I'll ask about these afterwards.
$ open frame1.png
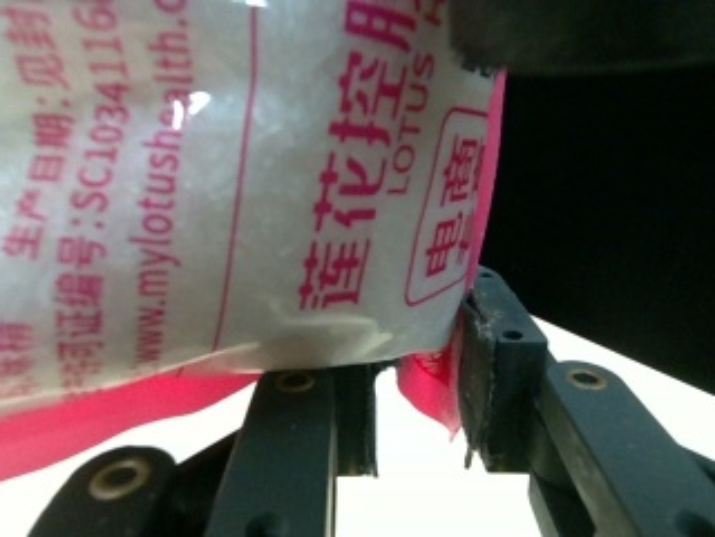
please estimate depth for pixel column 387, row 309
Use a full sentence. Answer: The camera depth at pixel column 387, row 309 is 74 millimeters.
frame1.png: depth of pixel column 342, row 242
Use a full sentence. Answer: The distance from the camera to pixel column 342, row 242 comes out to 66 millimeters.
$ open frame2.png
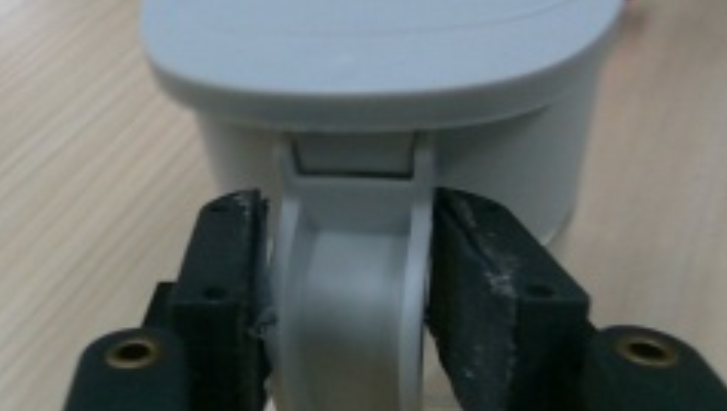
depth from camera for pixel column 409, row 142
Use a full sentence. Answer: The distance between the lens and pixel column 409, row 142 is 87 millimeters.
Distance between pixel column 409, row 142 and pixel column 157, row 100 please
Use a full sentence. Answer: The Euclidean distance from pixel column 409, row 142 to pixel column 157, row 100 measures 211 millimeters.
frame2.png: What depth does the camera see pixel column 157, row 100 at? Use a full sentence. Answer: Pixel column 157, row 100 has a depth from the camera of 273 millimeters.
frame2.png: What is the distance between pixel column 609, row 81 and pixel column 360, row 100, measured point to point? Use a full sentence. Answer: The distance from pixel column 609, row 81 to pixel column 360, row 100 is 200 millimeters.
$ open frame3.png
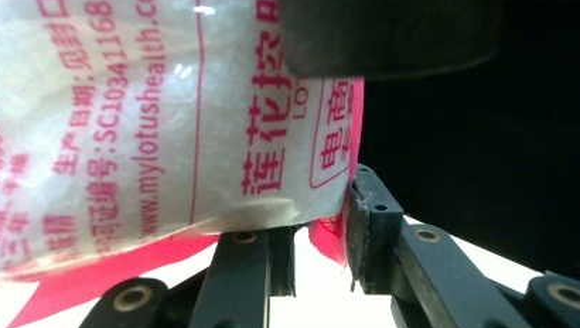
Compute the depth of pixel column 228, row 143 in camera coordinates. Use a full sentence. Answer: Pixel column 228, row 143 appears at a camera distance of 61 millimeters.
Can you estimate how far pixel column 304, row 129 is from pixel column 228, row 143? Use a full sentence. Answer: The direct distance between pixel column 228, row 143 and pixel column 304, row 129 works out to 16 millimeters.
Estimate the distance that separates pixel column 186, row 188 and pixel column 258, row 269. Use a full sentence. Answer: The actual distance between pixel column 186, row 188 and pixel column 258, row 269 is close to 22 millimeters.
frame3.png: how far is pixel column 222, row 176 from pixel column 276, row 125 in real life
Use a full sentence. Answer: The distance from pixel column 276, row 125 to pixel column 222, row 176 is 15 millimeters.
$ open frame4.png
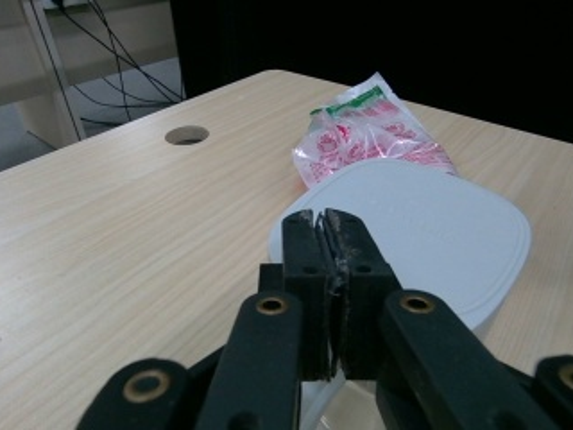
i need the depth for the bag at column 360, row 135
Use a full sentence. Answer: In this image, the depth of the bag at column 360, row 135 is roughly 343 millimeters.
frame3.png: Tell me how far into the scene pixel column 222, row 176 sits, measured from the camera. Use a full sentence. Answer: The distance from the camera to pixel column 222, row 176 comes out to 63 millimeters.
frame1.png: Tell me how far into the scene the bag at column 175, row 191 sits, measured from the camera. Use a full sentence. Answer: By my estimate, the bag at column 175, row 191 is 56 millimeters from the camera.
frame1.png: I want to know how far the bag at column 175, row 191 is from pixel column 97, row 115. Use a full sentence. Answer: From the bag at column 175, row 191 to pixel column 97, row 115 it is 11 millimeters.
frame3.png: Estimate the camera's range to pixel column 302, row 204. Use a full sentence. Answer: Pixel column 302, row 204 has a depth from the camera of 75 millimeters.
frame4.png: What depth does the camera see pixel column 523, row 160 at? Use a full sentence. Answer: The range from the camera to pixel column 523, row 160 is 397 millimeters.
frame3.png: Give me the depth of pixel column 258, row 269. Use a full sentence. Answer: In camera coordinates, pixel column 258, row 269 has a depth of 61 millimeters.
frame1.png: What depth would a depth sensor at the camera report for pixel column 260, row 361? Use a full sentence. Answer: By my estimate, pixel column 260, row 361 is 73 millimeters from the camera.
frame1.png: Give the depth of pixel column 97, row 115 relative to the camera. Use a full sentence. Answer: The depth of pixel column 97, row 115 is 53 millimeters.
